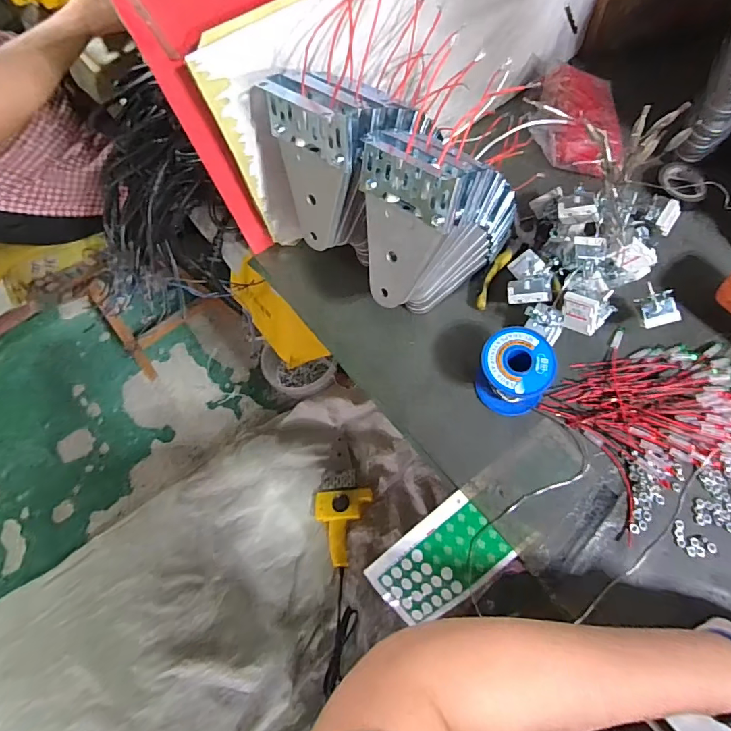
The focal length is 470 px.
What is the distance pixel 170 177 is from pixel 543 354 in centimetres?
43.9

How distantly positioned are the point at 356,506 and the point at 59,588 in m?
0.654

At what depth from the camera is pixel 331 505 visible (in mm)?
1143

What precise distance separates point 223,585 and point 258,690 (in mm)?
213

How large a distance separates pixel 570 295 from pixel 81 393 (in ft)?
4.401

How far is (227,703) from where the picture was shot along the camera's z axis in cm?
105.7

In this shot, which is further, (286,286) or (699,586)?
(286,286)

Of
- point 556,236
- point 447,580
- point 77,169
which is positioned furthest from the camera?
point 77,169

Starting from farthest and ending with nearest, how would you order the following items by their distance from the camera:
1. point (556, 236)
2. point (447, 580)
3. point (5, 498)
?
point (5, 498)
point (556, 236)
point (447, 580)

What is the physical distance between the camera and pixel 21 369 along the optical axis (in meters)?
1.420

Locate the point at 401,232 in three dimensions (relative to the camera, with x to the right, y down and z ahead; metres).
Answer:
(0.029, -0.102, 0.342)

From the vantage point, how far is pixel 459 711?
271 mm

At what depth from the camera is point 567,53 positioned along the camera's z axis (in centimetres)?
58.0

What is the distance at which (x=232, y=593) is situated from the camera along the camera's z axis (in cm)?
113.4

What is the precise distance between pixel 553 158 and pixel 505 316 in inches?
8.43

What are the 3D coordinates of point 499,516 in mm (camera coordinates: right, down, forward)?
(118, 126, 406)

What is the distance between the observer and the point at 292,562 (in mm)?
1143

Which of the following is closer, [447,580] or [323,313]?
[447,580]

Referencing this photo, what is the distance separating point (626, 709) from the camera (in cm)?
26.7

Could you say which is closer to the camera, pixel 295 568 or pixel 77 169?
pixel 77 169

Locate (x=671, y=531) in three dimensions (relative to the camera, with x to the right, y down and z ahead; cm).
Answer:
(26.2, 13.9, 38.1)

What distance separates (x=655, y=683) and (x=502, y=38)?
0.592 metres

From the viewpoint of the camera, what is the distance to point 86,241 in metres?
0.925
